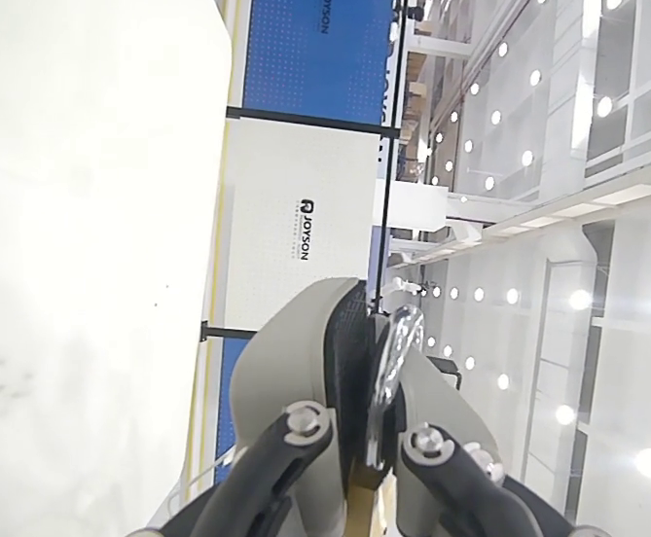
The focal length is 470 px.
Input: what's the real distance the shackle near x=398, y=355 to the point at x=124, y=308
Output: 0.34 meters.
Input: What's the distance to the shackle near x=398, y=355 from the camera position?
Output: 0.11 meters.
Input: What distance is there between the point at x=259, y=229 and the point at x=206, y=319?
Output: 0.69 meters.
